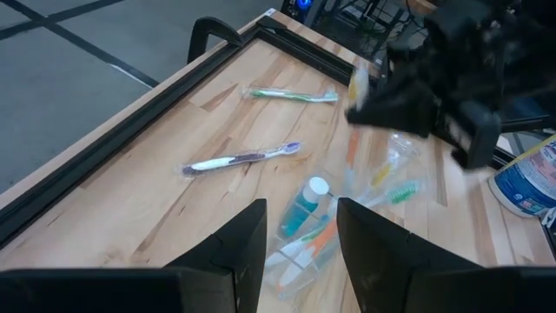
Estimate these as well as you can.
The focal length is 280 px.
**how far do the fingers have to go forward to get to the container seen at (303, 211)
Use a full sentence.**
In the gripper's forward direction, the gap from the tips to the container measures 17.7 cm.

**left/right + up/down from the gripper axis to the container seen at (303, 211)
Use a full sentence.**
The in-plane displacement from the gripper axis to the container seen at (303, 211) amounts to 1.5 cm right and 10.5 cm down.

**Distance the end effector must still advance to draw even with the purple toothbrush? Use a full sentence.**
The approach depth from the fingertips to the purple toothbrush is about 28.5 cm.

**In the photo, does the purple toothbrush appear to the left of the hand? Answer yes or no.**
Yes

